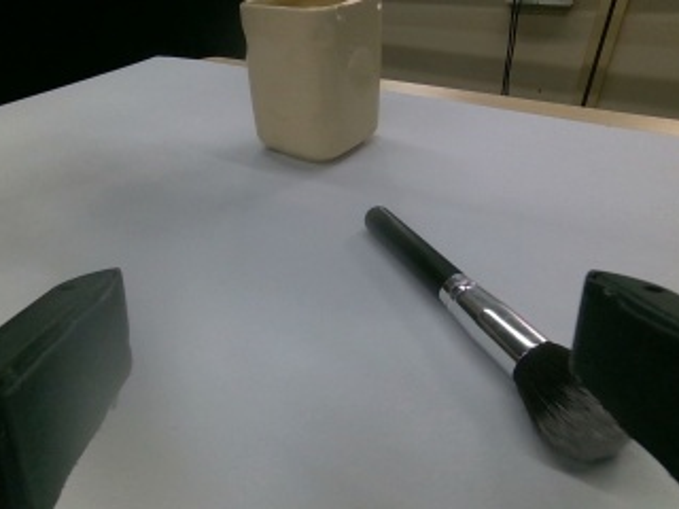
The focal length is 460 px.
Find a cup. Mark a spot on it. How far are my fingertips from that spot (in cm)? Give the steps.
Where the fingertips would meet: pixel (343, 280), depth: about 11.2 cm
Cup: pixel (312, 37), depth: about 29.4 cm
Forward = object depth - fingertip depth = 29.4 - 11.2 = 18.2 cm
Right of the fingertips: about -0.5 cm
Down from the fingertips: about -14.5 cm
Distance = sqrt(forward^2 + right^2 + down^2) = sqrt(18.2^2 + (-0.5)^2 + (-14.5)^2) = 23.3 cm
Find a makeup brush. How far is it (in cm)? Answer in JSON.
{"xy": [578, 429], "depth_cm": 14.9}
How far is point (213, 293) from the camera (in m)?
0.240
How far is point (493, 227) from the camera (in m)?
0.270
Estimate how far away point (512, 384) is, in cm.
18.3
